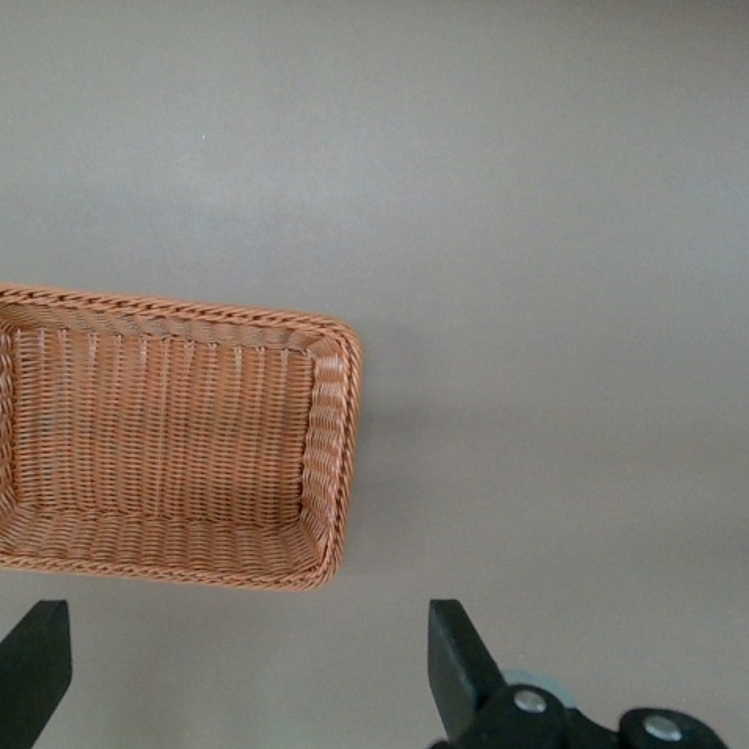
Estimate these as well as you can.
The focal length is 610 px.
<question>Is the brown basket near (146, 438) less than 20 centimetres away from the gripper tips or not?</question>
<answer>No.</answer>
